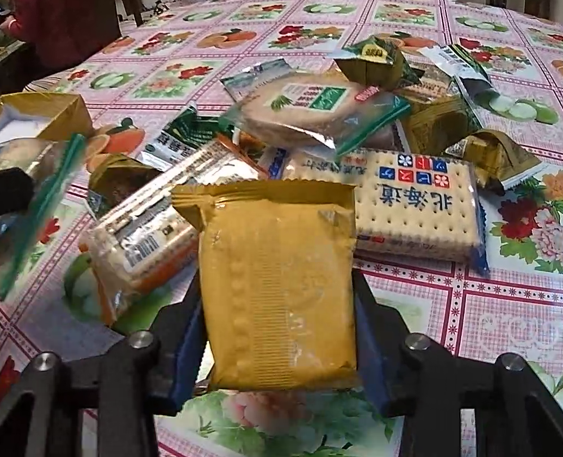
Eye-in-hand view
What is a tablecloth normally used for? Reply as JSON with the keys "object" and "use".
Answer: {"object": "tablecloth", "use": "covering and protecting a table"}
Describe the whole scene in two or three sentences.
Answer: A black gripper is in front of a table covered with a patterned cloth printed with flowers and fruit. A plain yellow packet is between its fingers, and a pile of other wrapped snacks, including packs of crackers, lies behind it. Part of a person in dark red clothing may be visible at the top left.
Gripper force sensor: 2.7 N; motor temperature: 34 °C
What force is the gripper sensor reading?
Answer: The gripper force sensor reads 2.7 N.
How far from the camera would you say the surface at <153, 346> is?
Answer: about 2.8 inches
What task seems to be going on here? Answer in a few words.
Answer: Picking up a packaged item.
